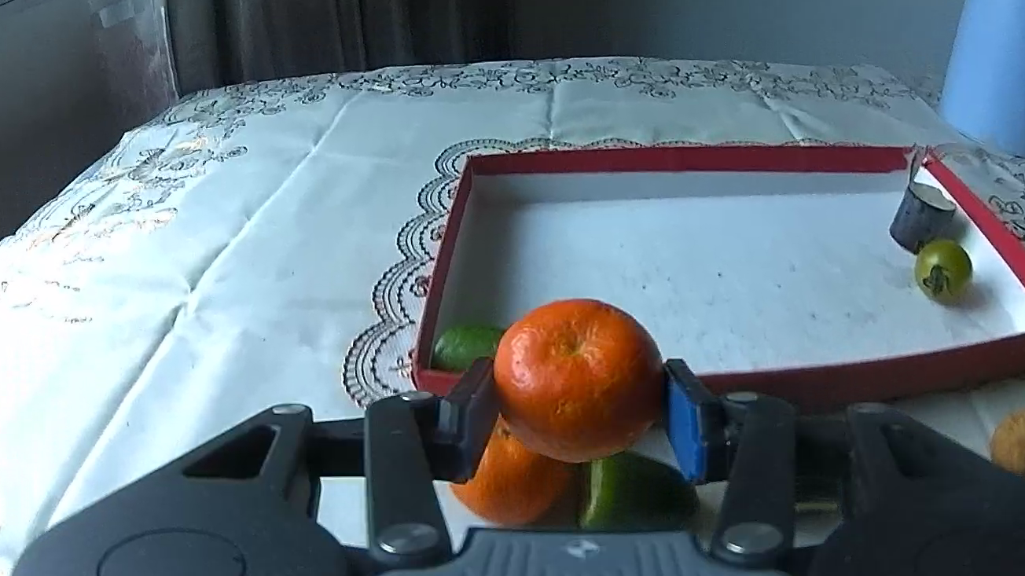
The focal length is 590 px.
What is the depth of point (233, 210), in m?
0.36
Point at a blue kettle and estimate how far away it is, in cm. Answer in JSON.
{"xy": [1015, 86], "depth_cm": 44.1}
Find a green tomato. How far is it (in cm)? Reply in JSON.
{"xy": [945, 270], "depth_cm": 26.3}
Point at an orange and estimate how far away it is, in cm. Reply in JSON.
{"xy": [578, 373], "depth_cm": 13.2}
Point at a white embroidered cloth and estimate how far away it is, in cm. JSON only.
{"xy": [237, 263], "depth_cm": 30.9}
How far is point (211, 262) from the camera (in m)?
0.31
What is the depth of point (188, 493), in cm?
6.0
